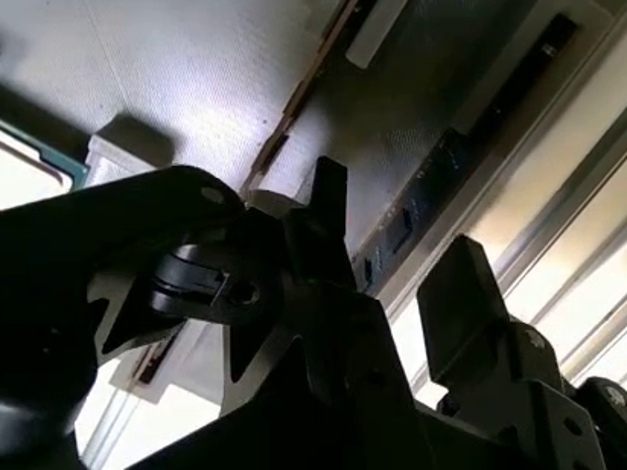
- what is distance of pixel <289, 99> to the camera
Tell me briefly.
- Maybe 14.8 centimetres.
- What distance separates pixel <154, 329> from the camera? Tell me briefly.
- Its depth is about 11.1 centimetres.
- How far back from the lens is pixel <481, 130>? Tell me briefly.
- That's 12.4 centimetres.
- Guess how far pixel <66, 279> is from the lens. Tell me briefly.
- It's about 8.0 centimetres away.
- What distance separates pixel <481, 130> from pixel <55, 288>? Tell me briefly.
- 8.7 centimetres or so.
